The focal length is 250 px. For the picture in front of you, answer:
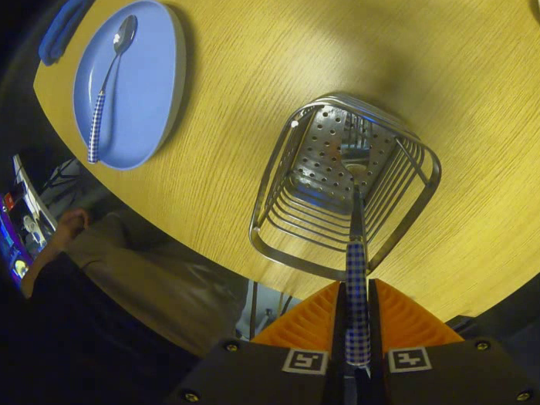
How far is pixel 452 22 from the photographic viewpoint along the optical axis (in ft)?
0.360

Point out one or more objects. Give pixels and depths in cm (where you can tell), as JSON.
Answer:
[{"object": "wire cutlery holder", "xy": [342, 186]}, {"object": "fork", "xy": [356, 267], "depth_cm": 13.0}, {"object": "wooden table", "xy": [338, 35], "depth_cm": 15.2}, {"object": "blue cloth", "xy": [65, 24]}, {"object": "blue plate", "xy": [149, 78]}, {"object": "spoon", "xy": [97, 121]}]

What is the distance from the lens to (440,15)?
11.0 centimetres

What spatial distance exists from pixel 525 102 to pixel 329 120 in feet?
0.595

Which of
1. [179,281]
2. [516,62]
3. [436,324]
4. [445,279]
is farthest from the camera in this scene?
[179,281]

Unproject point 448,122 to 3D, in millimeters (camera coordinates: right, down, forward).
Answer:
(139, -75, 156)

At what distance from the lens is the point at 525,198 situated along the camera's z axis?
0.512 feet

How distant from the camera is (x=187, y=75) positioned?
0.209 m

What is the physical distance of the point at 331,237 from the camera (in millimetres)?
244

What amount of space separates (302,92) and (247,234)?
17.9 cm

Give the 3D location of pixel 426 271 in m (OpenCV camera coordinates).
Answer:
(0.175, 0.099, 0.244)

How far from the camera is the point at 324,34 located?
155 mm

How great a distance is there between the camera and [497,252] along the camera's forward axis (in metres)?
0.198

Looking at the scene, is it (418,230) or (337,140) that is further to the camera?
(418,230)

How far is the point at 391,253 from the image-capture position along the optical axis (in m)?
0.243

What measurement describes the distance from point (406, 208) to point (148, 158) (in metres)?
0.267

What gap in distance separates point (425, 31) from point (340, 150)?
0.136 m

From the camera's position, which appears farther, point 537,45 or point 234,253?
point 234,253
